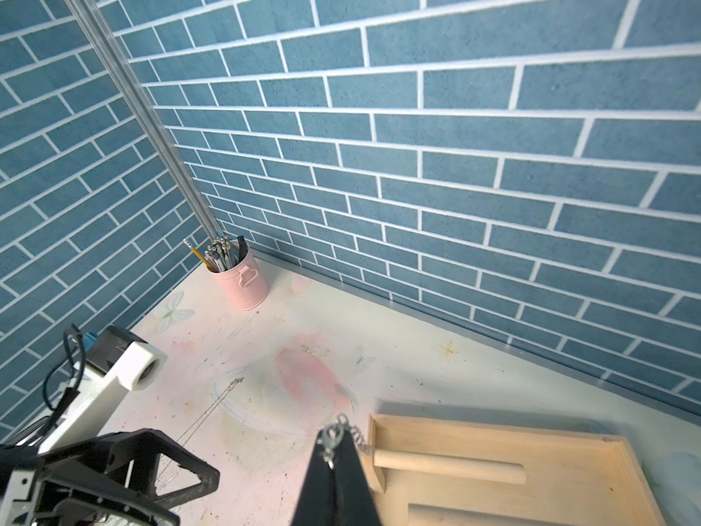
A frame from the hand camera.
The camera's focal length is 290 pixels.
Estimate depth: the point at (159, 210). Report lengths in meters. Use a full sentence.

The camera sees the point at (159, 210) at a depth of 0.713 meters.

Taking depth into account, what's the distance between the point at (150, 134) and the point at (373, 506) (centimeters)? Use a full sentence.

The point at (150, 134) and the point at (373, 506) are 81.7 centimeters apart.

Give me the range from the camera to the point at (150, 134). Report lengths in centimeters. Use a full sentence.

In camera coordinates, the point at (150, 134) has a depth of 65.2 centimeters.

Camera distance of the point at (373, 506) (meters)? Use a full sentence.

The camera is separated from the point at (373, 506) by 0.064 meters.

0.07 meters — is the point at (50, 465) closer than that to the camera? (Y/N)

N.

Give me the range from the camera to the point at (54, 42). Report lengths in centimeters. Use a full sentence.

The point at (54, 42) is at a depth of 49.7 centimeters.

